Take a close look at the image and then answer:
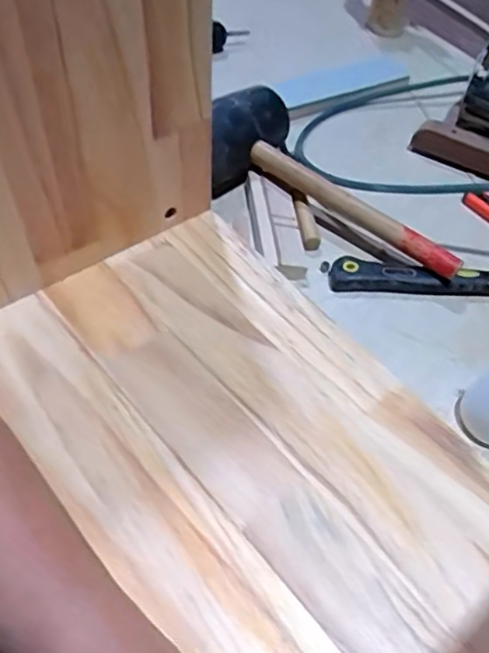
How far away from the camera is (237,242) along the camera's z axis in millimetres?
590

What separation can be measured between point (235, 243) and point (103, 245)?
123mm

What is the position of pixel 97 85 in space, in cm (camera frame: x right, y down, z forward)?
(-10.3, -17.1, 44.2)

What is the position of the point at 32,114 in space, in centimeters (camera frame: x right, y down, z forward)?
(-14.3, -14.3, 42.5)

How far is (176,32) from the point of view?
44.7 cm

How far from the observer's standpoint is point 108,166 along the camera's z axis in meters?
0.498

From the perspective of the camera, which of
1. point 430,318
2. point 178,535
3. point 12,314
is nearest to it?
point 178,535

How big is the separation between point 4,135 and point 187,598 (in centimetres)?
33.2

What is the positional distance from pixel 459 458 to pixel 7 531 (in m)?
0.332

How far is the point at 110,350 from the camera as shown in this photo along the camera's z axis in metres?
0.503

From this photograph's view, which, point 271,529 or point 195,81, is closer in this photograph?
point 271,529

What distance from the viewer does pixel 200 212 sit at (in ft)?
2.000

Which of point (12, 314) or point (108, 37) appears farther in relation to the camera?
point (12, 314)

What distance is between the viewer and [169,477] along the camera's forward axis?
43.6 cm

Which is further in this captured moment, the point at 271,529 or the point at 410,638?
the point at 271,529

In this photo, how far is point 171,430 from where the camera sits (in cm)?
45.9

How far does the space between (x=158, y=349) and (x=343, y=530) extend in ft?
0.683

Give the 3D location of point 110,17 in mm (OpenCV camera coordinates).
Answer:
(-87, -204, 413)

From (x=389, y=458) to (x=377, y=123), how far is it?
21.51 inches

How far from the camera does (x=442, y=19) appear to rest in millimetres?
1013

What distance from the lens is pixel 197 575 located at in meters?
0.395

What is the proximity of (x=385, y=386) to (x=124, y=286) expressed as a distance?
9.66 inches

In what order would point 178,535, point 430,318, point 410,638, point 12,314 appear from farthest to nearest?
point 430,318 > point 12,314 > point 178,535 > point 410,638
